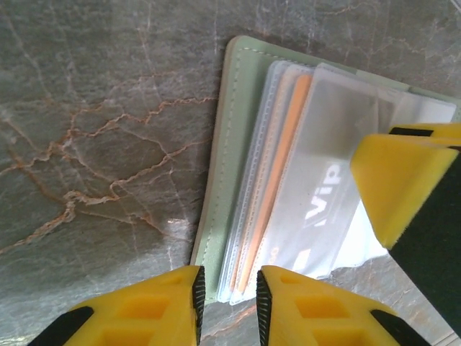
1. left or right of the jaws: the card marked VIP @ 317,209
right
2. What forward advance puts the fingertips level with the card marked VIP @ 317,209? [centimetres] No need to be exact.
about 4 cm
